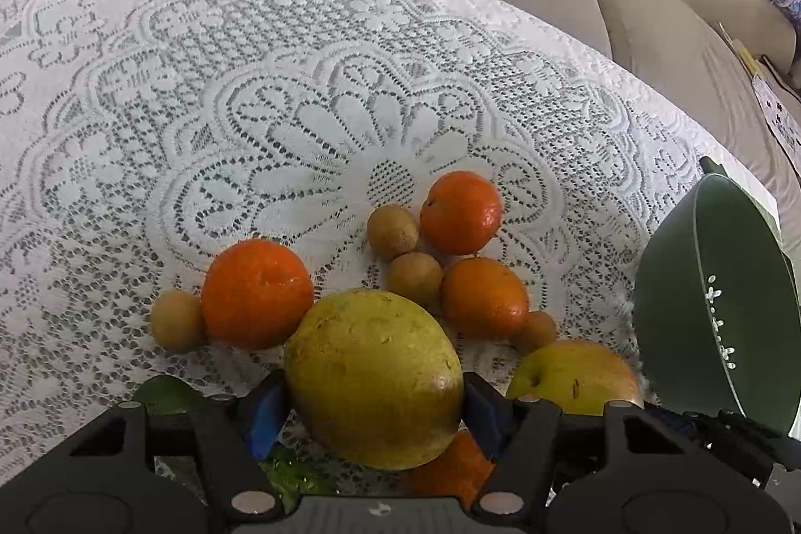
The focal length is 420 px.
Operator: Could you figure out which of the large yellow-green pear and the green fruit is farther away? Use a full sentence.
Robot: When the large yellow-green pear and the green fruit are compared by camera distance, the farther is the green fruit.
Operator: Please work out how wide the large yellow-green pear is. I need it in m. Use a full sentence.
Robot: The large yellow-green pear measures 0.054 m across.
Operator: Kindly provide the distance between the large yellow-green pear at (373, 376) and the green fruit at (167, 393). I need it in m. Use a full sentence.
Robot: distance from the large yellow-green pear to the green fruit is roughly 0.086 m
